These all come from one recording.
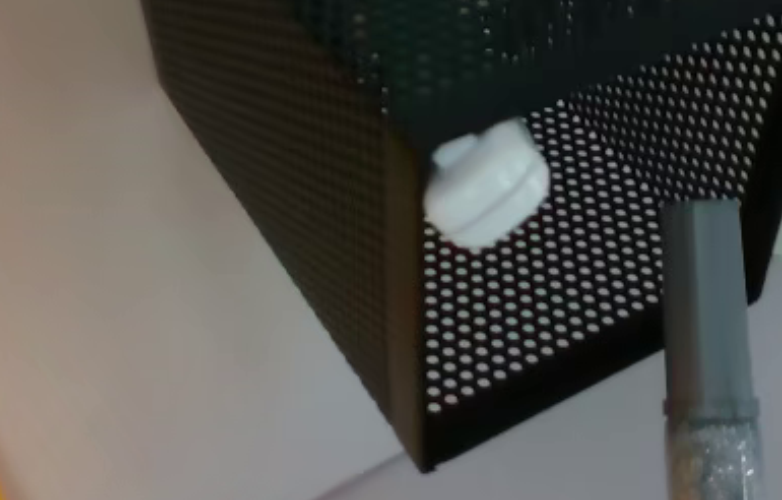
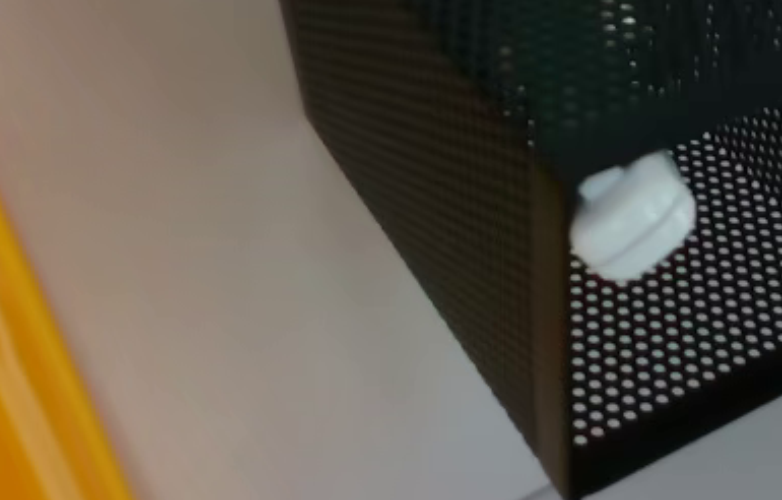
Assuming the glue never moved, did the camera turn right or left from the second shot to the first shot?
right
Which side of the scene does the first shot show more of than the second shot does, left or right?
right
